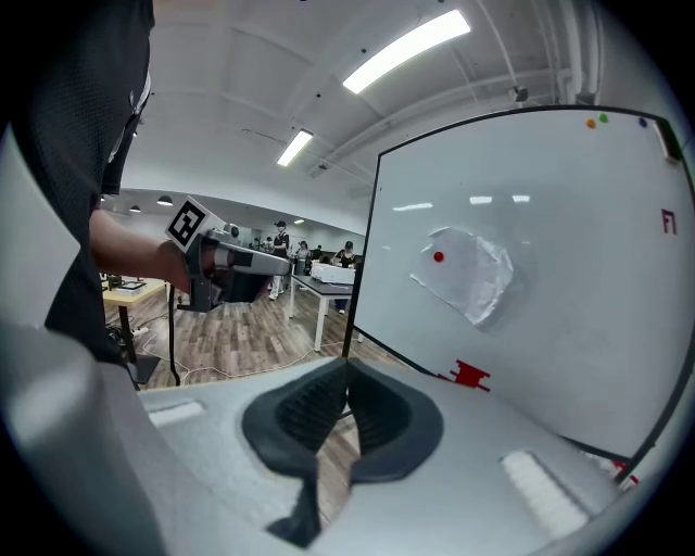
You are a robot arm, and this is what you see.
Looking at the surface at x=390, y=211 and the surface at x=439, y=155, what sits nearer the lens is the surface at x=439, y=155.
The surface at x=205, y=337 appears at a camera distance of 1.60 meters.
Measured from the camera, the surface at x=310, y=229 is 5.30 meters away.
In the comparison between the surface at x=273, y=176 and the surface at x=224, y=330, the closer to the camera is the surface at x=224, y=330.
From the lens, the surface at x=458, y=287 is about 0.43 meters away.
